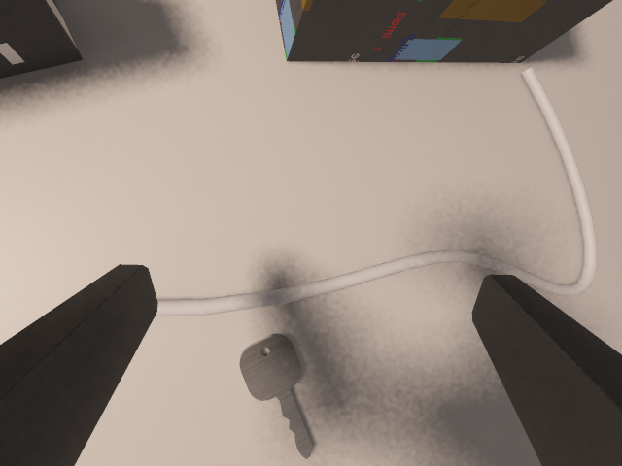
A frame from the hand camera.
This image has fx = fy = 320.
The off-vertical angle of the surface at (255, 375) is 90°.
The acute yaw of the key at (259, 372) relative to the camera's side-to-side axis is 67°.
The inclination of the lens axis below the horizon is 73°.
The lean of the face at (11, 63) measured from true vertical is 0°.
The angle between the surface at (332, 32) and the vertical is 0°.
